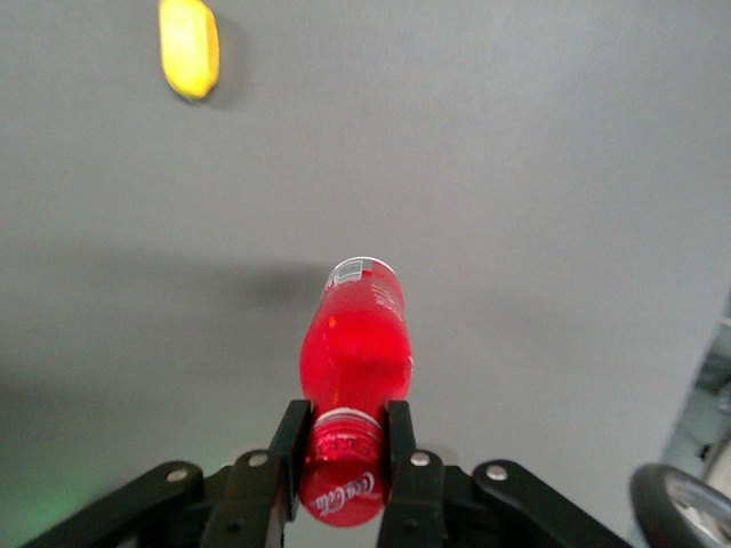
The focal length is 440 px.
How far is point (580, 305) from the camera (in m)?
0.508
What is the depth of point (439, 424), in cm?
54.3
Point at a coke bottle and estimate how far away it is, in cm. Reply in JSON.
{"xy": [354, 354], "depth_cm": 16.1}
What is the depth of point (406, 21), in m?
0.411
